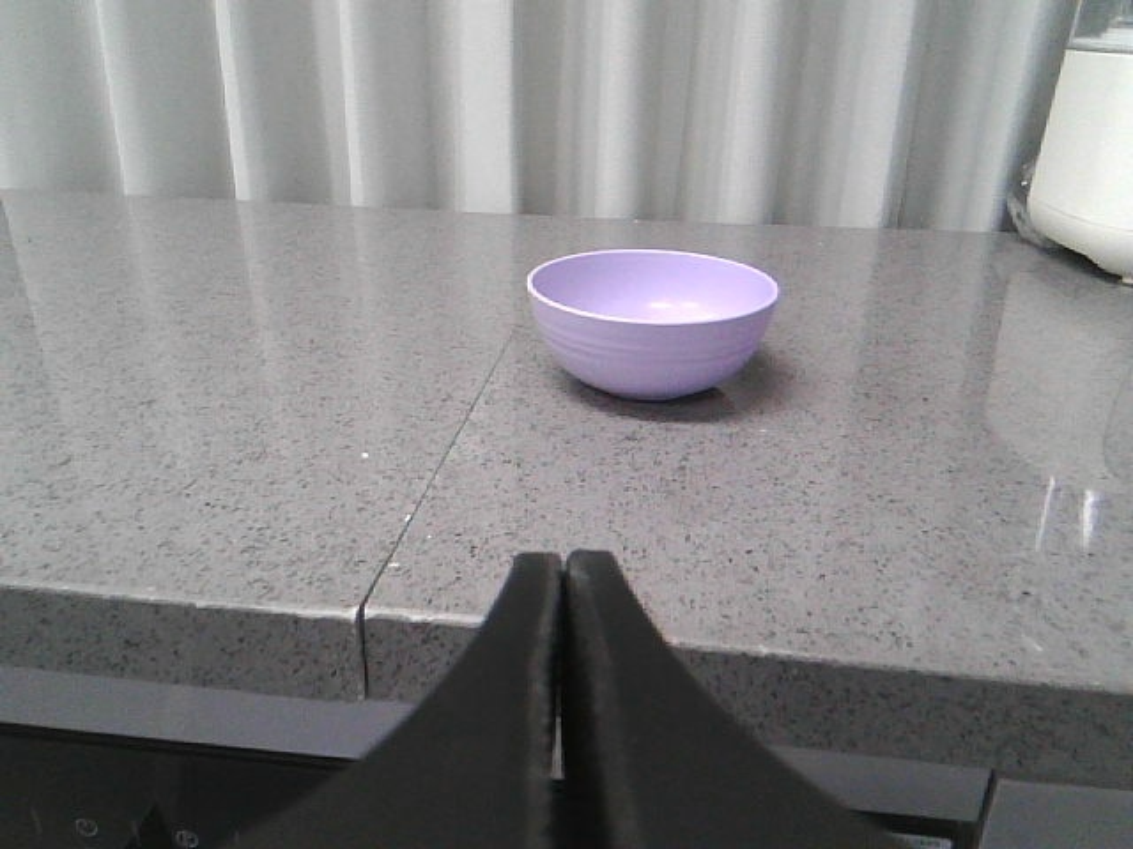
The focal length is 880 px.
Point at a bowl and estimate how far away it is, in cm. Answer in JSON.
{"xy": [650, 326], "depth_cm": 41.0}
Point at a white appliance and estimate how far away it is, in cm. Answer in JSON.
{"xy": [1080, 204], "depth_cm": 68.7}
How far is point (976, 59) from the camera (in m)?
0.823
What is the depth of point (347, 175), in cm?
92.9
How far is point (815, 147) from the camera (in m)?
0.872
